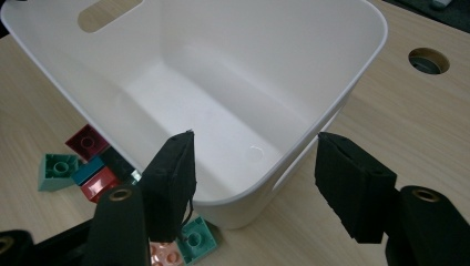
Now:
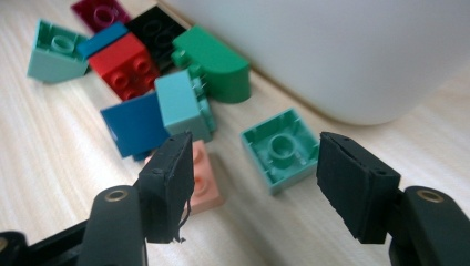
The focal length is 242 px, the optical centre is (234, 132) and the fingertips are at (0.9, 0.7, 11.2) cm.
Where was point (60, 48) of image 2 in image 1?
[59, 170]
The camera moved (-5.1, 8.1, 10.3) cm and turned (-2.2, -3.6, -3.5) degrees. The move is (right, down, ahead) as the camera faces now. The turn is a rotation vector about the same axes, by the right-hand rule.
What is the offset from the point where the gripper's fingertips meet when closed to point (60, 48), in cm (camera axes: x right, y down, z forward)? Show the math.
In image 1: (59, 170)
Lens distortion: small
Without the rotation = (59, 170) rotated by (2.2, 3.6, 3.5) degrees = (80, 149)
Shift in y = 149 - 48 = 101 px
Pixels from centre = 149 - 132 = 17 px
Depth = (focal length × move down - pixels from centre × move ahead) / shift = (242 × 8.1 - 17 × 10.3) / 101 = (1960.2 - 175.1) / 101 = 1785.1 / 101 = 17.7 cm
Right of the camera ≈ -12.9 cm
Down from the camera ≈ -6.2 cm
From the fingertips = (right, down, depth) - fingertips = (-12.9, -6.2, 17.7) - (0.9, 0.7, 11.2) = (-13.8, -6.9, 6.5) cm
Between the fingers? no
